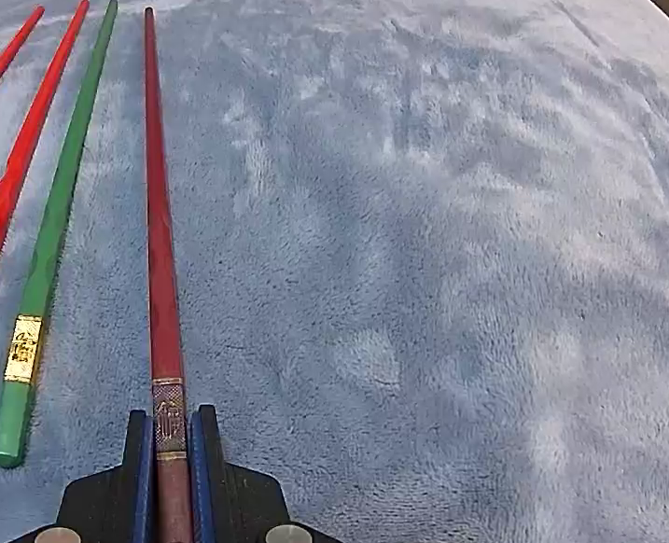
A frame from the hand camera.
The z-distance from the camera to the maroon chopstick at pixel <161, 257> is 14.8 cm.
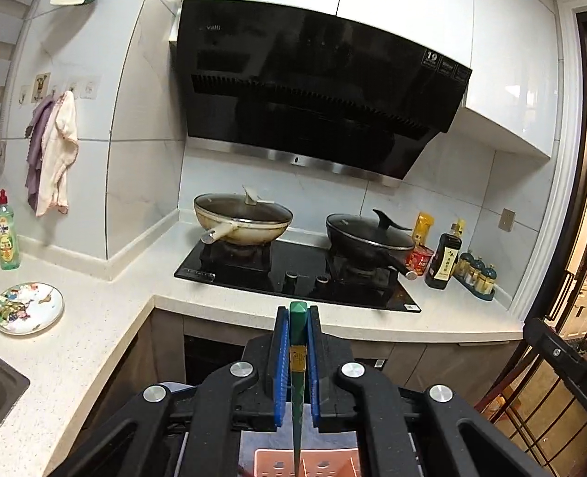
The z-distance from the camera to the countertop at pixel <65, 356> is 36.2 cm.
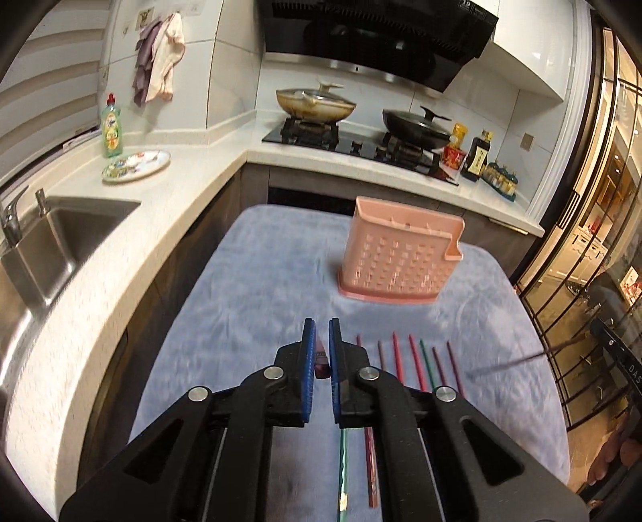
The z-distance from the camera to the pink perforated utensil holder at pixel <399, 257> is 33.6 cm.
